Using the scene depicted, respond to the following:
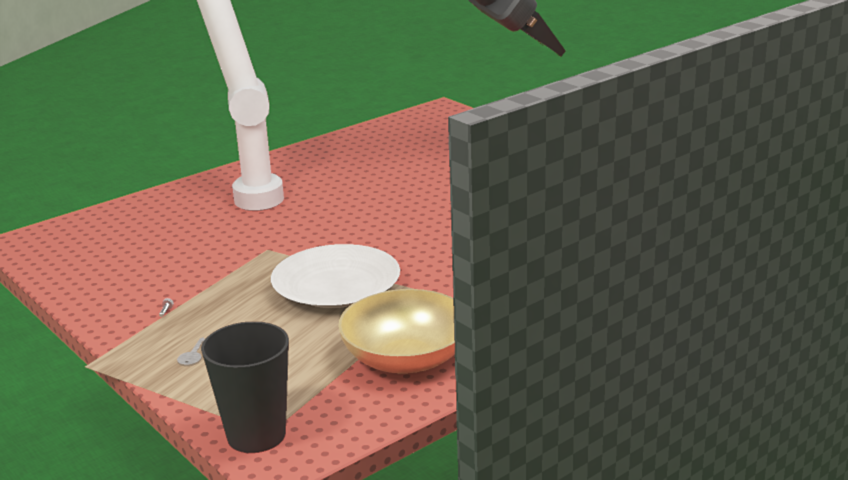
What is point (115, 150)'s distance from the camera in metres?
3.691

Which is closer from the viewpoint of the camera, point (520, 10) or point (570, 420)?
point (570, 420)

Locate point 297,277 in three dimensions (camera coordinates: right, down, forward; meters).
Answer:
(-0.166, 0.049, 1.508)

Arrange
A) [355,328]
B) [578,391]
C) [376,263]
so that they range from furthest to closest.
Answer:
1. [376,263]
2. [355,328]
3. [578,391]

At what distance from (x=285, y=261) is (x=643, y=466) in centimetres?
73.7

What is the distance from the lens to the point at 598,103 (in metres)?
0.714

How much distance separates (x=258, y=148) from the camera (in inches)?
66.59

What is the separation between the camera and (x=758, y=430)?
3.245 feet

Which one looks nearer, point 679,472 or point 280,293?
point 679,472

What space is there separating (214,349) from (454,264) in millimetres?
542

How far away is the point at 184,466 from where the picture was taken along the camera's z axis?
7.200ft

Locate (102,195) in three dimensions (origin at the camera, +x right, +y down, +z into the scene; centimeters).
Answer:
(-94.4, -13.1, 337.1)

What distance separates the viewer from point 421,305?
138.7cm

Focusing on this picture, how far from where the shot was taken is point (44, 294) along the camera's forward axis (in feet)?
4.954

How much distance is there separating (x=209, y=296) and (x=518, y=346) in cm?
81.9

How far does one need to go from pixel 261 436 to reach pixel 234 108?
623 mm

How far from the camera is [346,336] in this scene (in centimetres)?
132.8
